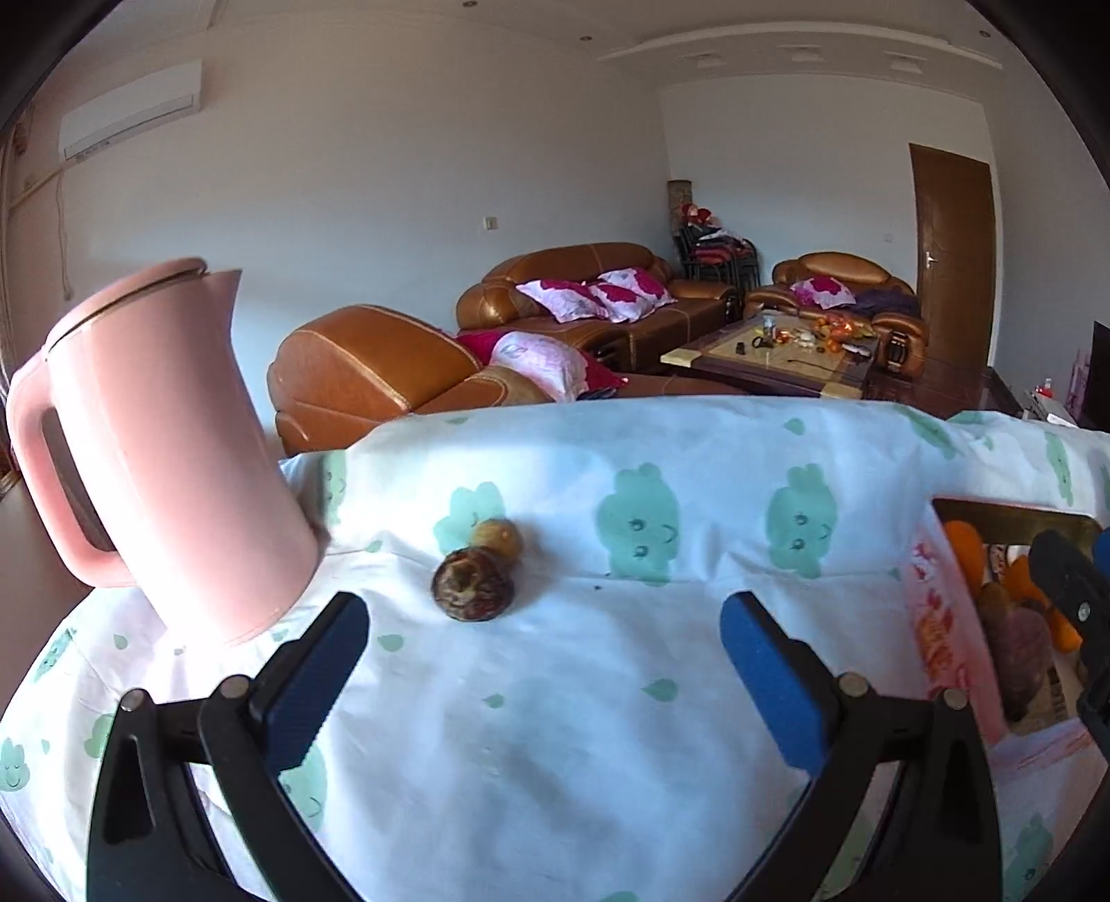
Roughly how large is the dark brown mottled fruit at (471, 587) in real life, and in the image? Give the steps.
Actual size ~ 3.7 cm
Opposite edges: (458, 550), (483, 620)
Apparent size = sqrt((483 - 458)**2 + (620 - 550)**2) = 74 px
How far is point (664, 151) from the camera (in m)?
3.381
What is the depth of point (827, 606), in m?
0.170
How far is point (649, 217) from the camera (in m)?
3.475
